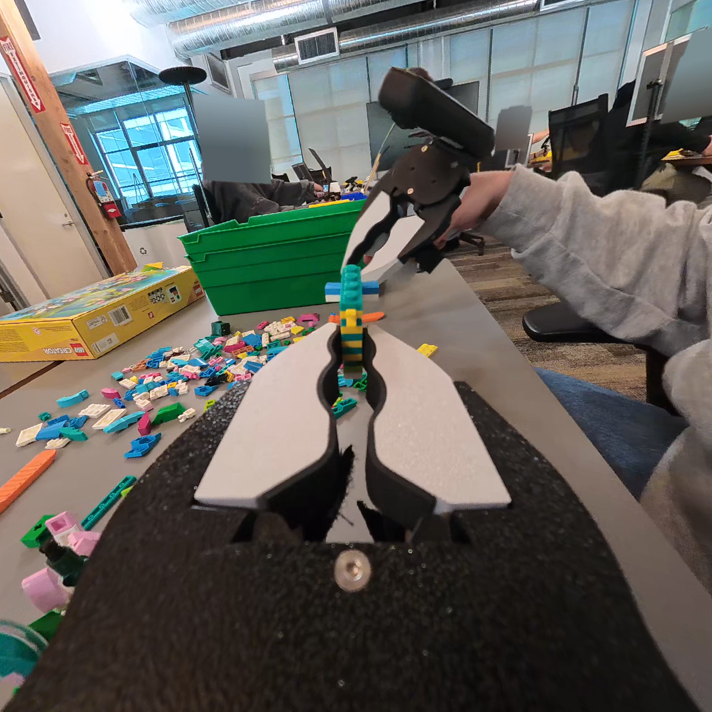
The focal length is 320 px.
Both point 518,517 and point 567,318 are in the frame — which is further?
point 567,318

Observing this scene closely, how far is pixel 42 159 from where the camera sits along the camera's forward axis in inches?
144.74

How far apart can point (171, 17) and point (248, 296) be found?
5254 mm

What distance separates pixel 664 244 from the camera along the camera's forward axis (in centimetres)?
30.2

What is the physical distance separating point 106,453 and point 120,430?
0.088ft

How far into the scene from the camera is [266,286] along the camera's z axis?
0.479 meters

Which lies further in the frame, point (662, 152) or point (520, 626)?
point (662, 152)

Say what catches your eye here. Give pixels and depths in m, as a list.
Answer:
- yellow box (87, 313): 0.417 m
- grey sleeve (583, 252): 0.324 m
- grey table (453, 333): 0.354 m

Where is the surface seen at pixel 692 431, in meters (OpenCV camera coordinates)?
(0.259, 0.058, 0.250)

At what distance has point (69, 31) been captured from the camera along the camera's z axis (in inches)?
126.90

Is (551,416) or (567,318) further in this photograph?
(567,318)

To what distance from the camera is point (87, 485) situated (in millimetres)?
225

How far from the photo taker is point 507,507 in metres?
0.064

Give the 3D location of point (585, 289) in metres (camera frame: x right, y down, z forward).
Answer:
(0.236, -0.069, 0.331)

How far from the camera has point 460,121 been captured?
0.247 meters

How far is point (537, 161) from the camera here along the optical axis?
3.660 m

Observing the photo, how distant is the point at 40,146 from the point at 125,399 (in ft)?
18.070

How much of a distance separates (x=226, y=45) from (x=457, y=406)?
239.05 inches
